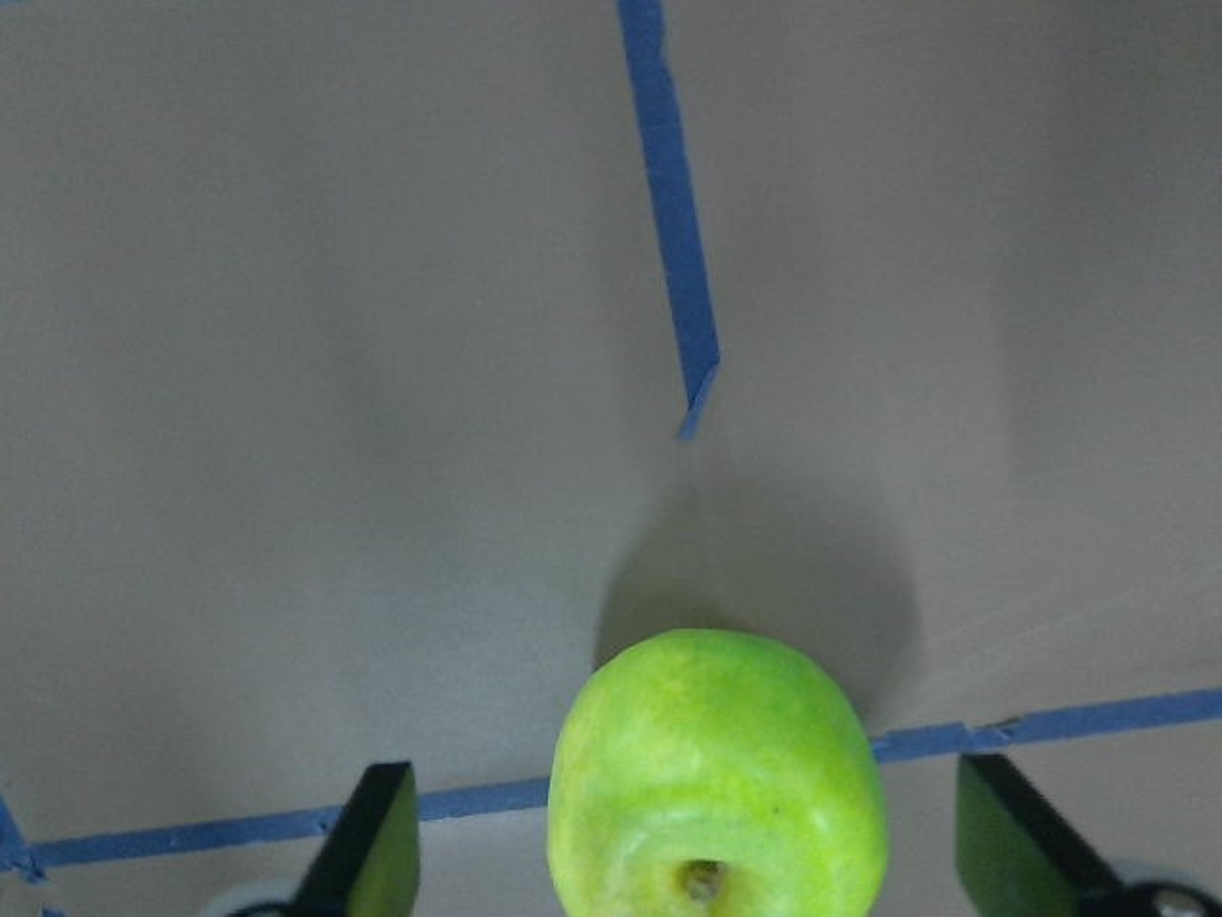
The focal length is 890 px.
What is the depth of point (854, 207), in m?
0.204
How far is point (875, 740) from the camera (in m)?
0.246
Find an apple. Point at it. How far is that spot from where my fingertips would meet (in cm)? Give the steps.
Where the fingertips would meet: pixel (680, 778), depth: about 16.0 cm
Apple: pixel (715, 791), depth: about 17.9 cm
Forward = object depth - fingertip depth = 17.9 - 16.0 = 1.9 cm
Right of the fingertips: about 0.8 cm
Down from the fingertips: about 1.0 cm
Straight-line distance = sqrt(forward^2 + right^2 + down^2) = sqrt(1.9^2 + 0.8^2 + 1.0^2) = 2.3 cm
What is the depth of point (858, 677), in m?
0.241
